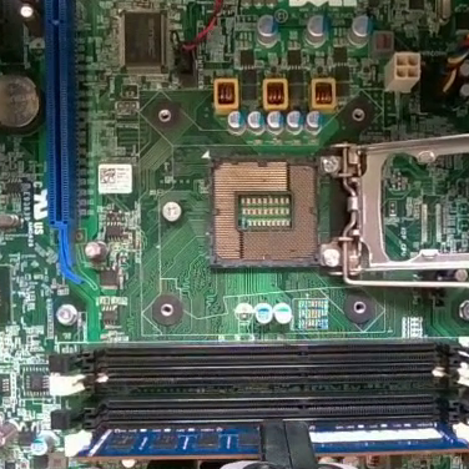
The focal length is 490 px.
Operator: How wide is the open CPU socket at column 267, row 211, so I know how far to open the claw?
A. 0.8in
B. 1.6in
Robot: B
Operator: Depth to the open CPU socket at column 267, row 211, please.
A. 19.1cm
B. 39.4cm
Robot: A
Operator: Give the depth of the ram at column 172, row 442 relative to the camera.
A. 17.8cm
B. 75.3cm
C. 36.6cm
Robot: A
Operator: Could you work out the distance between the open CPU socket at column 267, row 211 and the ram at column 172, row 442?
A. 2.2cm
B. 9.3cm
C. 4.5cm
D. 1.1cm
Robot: B
